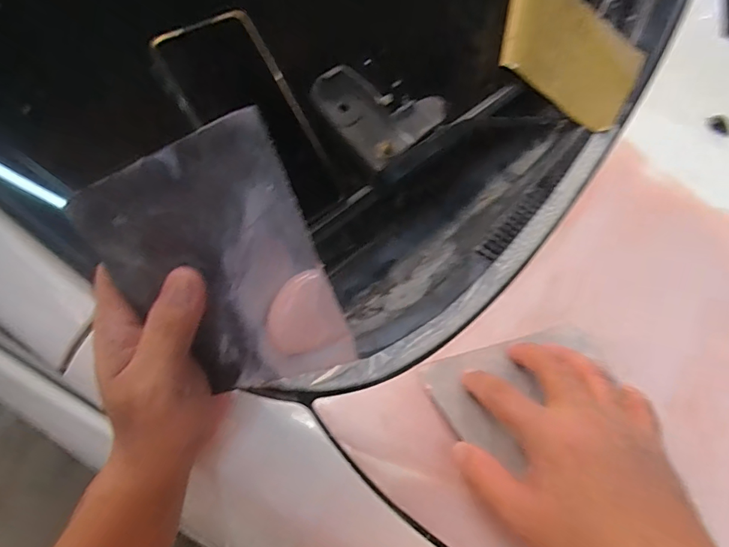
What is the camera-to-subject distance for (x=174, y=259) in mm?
214

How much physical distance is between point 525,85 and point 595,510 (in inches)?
15.45

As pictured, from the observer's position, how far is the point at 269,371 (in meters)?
0.25

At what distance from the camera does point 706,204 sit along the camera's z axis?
0.43 meters

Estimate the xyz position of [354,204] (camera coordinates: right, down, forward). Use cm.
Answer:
(-0.9, -5.8, 37.5)

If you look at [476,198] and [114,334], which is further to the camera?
[476,198]

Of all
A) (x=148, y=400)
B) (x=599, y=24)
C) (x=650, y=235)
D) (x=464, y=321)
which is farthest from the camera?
(x=599, y=24)

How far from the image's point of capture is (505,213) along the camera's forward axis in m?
0.41

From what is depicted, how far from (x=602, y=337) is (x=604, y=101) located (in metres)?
0.26

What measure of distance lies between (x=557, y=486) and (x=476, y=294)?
0.17m

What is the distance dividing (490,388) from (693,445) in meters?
0.19

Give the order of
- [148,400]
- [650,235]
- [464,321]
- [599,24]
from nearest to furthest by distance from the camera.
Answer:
1. [148,400]
2. [464,321]
3. [650,235]
4. [599,24]

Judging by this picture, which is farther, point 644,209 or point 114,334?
point 644,209

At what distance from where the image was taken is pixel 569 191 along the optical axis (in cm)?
42.0

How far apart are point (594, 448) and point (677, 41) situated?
1.704ft

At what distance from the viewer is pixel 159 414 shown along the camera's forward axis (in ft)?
0.69

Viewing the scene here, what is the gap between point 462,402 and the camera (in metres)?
0.31

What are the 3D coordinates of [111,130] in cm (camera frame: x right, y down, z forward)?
(-23.3, -13.2, 41.0)

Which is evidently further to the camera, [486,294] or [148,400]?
[486,294]

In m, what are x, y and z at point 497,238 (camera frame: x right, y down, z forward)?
(0.117, -0.031, 0.390)

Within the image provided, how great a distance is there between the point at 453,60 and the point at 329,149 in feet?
0.64

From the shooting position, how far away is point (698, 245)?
0.40 meters

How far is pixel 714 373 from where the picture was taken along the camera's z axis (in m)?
0.37
